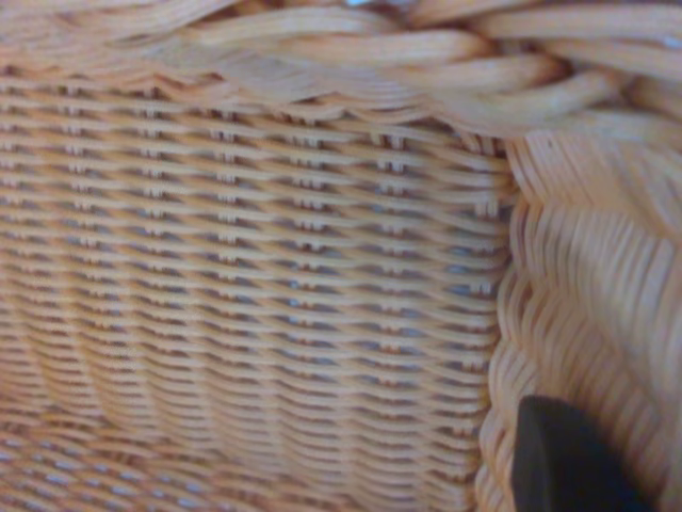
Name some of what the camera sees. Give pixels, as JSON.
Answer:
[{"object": "orange weave", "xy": [266, 267]}]

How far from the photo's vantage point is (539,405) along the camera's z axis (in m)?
0.113

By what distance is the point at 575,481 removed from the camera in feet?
0.296
